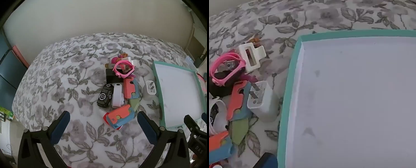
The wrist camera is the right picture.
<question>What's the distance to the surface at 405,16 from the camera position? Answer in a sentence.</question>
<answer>The z-distance from the camera to the surface at 405,16 is 32.5 cm.</answer>
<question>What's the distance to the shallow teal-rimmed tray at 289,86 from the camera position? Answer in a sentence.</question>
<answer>The z-distance from the camera to the shallow teal-rimmed tray at 289,86 is 23.6 cm.</answer>
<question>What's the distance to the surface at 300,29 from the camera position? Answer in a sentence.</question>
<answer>The z-distance from the camera to the surface at 300,29 is 35.9 cm.</answer>
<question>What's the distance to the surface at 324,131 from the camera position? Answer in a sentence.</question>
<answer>The z-distance from the camera to the surface at 324,131 is 20.9 cm.</answer>
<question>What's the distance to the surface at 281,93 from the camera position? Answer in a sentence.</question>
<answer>The z-distance from the camera to the surface at 281,93 is 26.4 cm.</answer>
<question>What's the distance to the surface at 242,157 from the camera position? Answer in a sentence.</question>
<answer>The z-distance from the camera to the surface at 242,157 is 21.5 cm.</answer>
